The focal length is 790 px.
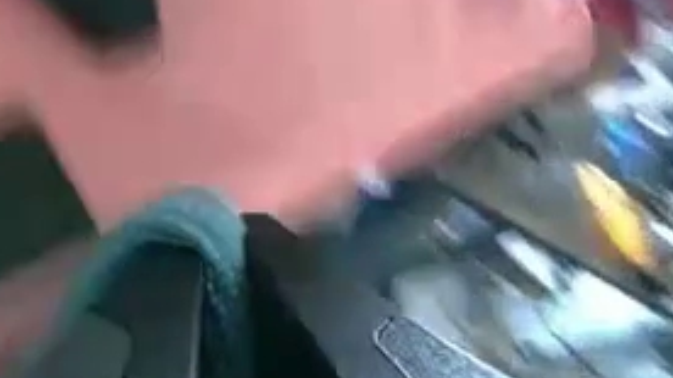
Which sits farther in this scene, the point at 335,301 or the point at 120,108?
the point at 120,108

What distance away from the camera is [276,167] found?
0.389 ft

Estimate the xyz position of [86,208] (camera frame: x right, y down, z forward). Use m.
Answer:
(-0.035, 0.003, 0.108)

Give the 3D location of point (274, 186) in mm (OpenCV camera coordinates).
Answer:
(-9, 0, 117)

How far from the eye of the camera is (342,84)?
0.13 m

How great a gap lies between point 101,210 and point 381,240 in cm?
185.7

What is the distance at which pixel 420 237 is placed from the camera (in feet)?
6.40

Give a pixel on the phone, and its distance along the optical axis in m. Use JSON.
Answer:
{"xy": [186, 74], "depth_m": 0.120}

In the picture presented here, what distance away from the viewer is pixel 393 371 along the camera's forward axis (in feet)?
0.23

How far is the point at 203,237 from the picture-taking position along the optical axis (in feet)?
0.31

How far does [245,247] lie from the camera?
3.73 inches

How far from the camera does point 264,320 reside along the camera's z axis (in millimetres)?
86

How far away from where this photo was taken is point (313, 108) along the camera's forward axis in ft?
0.41

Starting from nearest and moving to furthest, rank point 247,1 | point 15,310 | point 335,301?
point 335,301 → point 15,310 → point 247,1

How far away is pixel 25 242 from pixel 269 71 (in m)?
0.05

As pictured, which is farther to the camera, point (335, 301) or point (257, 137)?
point (257, 137)

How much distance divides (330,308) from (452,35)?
0.240 ft
